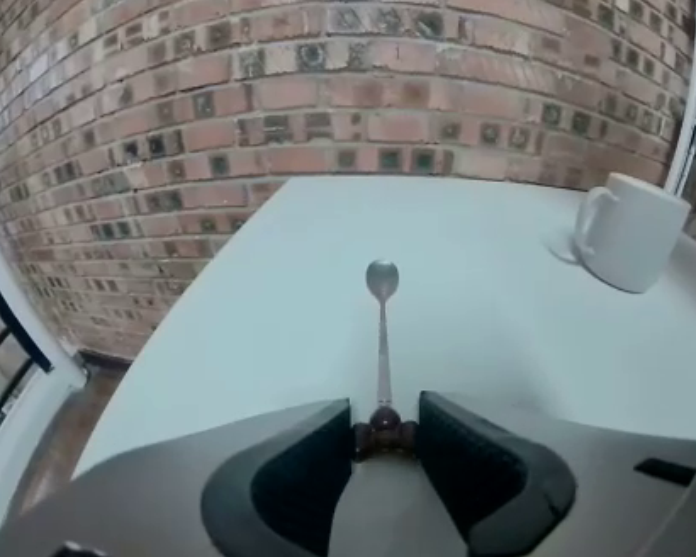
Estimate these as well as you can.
> I'm wondering how far the white table at pixel 525,343 is from pixel 479,253. I need it in centimetres.
Approx. 10.9 cm.
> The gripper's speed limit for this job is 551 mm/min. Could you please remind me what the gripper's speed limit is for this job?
The gripper's speed limit is 551 mm/min.
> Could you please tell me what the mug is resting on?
The mug is on the white table.
> Please tell me the depth of pixel 479,253 as seen from the camera. I need it in centimetres.
Approx. 22.0 cm.
> What's the range from the camera to the white table at pixel 525,343, in centimetres?
Approx. 13.5 cm.
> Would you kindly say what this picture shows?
A gripper's dark jaws reach over a white table holding a spoon and a white mug, with a brick wall behind.
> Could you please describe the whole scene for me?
A white table stands against a reddish brick wall with some darker patterned bricks. A metal spoon lies near the middle of the table, pointing away from the gripper's jaws, and a white mug is on the right. The wide-angle view makes the wall look curved.
